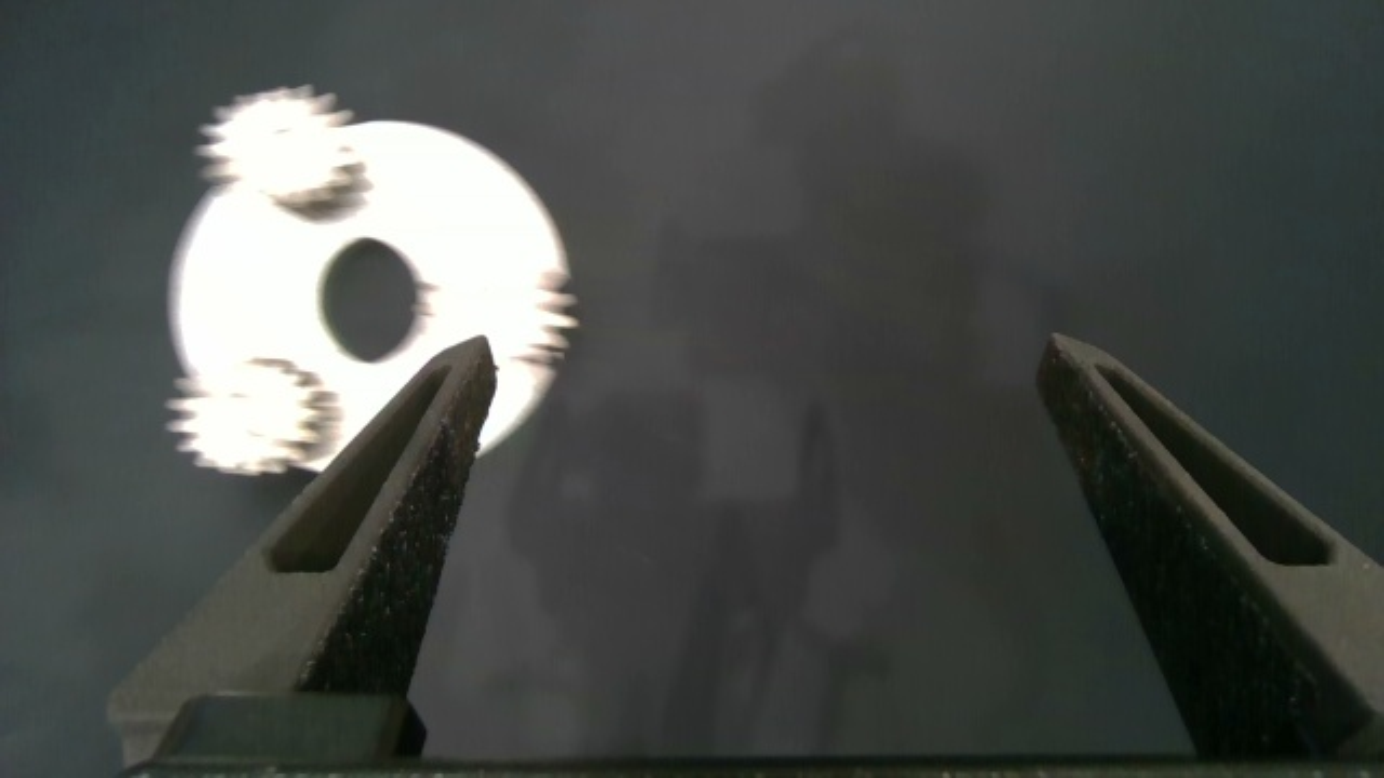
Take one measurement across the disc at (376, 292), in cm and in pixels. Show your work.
Physical span ≈ 15.6 cm
Edge pixels: (172, 316), (567, 270)
Span in the image = √((567 - 172)² + (316 - 270)²) = 398 px
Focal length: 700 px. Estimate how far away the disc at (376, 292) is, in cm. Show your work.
Depth = focal length · physical span / span in the image = 700 · 15.6 / 398 = 27.4 cm
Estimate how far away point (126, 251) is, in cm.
27.6
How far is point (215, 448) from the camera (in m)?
0.24
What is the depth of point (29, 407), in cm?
27.3
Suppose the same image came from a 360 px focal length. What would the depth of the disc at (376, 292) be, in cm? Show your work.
Depth = focal length · physical span / span in the image = 360 · 15.6 / 398 = 14.1 cm
